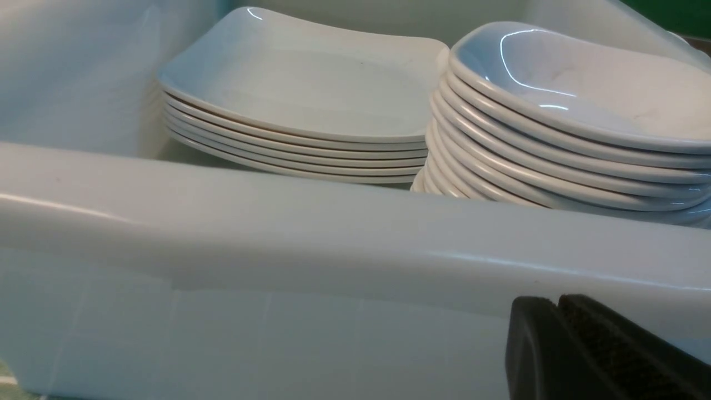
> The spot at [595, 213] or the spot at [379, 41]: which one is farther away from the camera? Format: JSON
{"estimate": "spot at [379, 41]"}
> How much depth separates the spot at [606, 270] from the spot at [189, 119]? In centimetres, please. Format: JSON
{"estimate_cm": 23.7}
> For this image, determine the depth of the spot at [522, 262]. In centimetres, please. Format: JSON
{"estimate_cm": 12.7}
